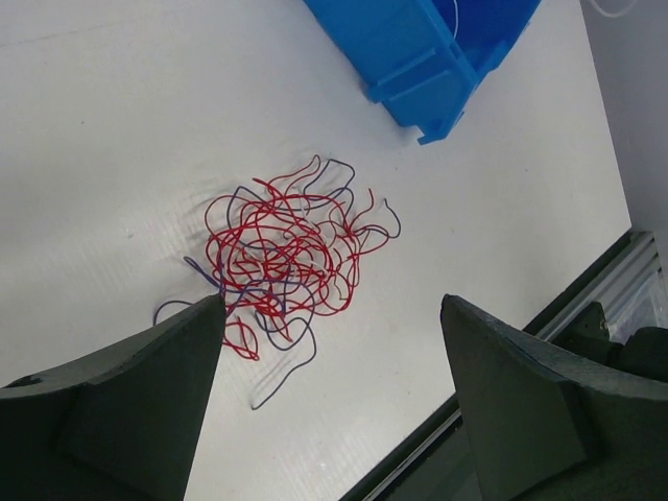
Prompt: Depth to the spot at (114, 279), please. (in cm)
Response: 29.1

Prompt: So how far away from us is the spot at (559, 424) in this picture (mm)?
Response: 70

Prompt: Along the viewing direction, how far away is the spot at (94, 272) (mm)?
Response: 284

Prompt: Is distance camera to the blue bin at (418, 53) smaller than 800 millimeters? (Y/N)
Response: Y

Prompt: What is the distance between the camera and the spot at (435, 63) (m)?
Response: 0.317

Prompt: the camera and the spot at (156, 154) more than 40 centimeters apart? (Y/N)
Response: N

